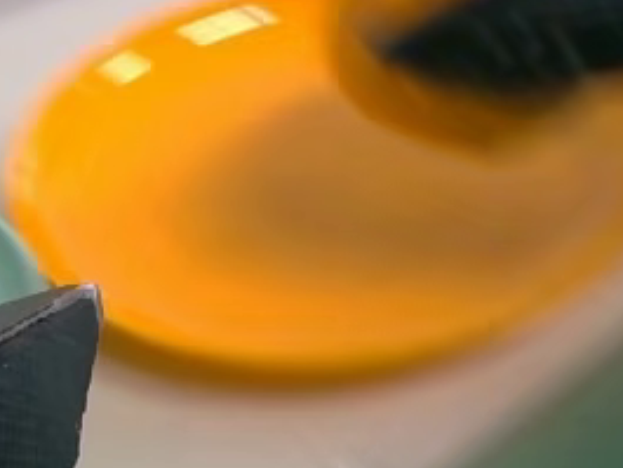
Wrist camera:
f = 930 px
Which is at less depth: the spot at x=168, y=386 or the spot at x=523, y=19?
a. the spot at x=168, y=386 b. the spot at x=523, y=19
b.
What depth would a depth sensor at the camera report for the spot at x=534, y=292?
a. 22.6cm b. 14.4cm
a.
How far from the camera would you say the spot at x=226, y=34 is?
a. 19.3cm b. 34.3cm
b.
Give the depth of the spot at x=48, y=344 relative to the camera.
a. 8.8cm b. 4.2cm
a.
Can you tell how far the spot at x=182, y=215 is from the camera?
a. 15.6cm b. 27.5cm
b.
